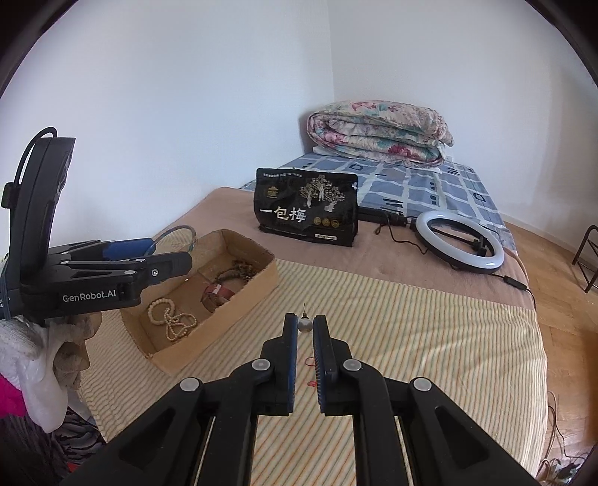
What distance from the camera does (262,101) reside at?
2.595 feet

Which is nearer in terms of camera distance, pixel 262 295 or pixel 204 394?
pixel 204 394

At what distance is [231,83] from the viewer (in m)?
0.623

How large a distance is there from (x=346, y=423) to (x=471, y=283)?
0.359 m

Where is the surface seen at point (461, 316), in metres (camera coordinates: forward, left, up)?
(0.313, -0.271, -0.094)

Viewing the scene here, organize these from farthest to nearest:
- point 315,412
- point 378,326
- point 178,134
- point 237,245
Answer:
1. point 178,134
2. point 237,245
3. point 378,326
4. point 315,412

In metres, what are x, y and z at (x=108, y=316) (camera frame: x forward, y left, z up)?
(0.349, 0.404, -0.118)

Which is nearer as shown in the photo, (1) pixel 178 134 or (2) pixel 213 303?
(2) pixel 213 303

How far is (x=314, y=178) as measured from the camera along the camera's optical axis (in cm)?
45.1

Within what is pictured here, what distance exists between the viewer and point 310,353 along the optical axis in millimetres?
299

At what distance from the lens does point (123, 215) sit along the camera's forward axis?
1.569 ft

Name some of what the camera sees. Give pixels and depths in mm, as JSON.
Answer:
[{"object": "round pearl stud", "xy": [305, 325], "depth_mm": 123}]

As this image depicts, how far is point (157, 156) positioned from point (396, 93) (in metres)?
1.427

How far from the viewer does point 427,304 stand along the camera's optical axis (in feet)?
1.128

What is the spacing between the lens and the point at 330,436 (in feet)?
0.683

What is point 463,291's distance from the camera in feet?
1.172

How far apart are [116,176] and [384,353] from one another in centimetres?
69.9

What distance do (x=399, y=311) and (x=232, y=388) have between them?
335 millimetres
